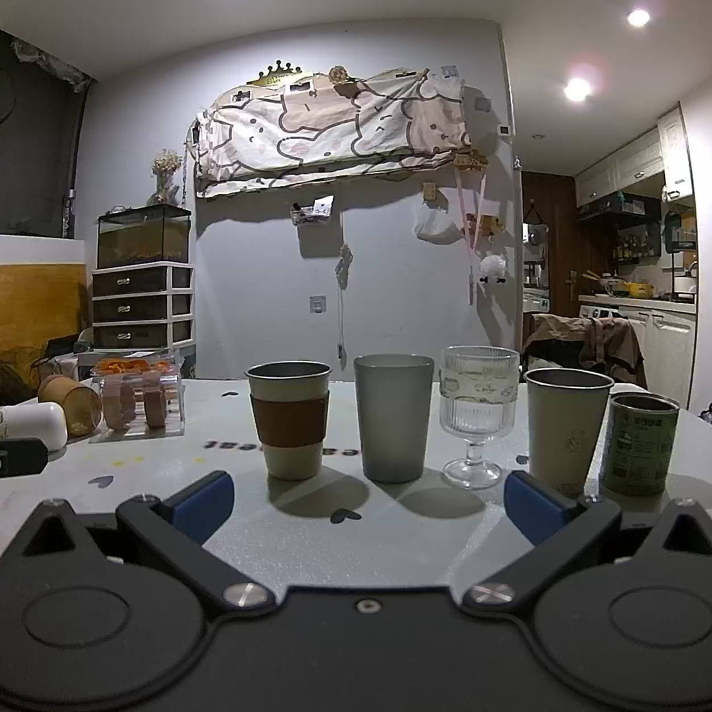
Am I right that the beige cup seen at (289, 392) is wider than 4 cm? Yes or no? yes
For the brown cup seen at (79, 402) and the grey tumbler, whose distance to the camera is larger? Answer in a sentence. That's the brown cup.
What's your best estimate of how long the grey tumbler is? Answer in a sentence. It's 12.2 cm long.
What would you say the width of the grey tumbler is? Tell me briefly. Approximately 6.3 cm.
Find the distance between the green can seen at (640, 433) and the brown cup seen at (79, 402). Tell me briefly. Roughly 64.3 cm in a straight line.
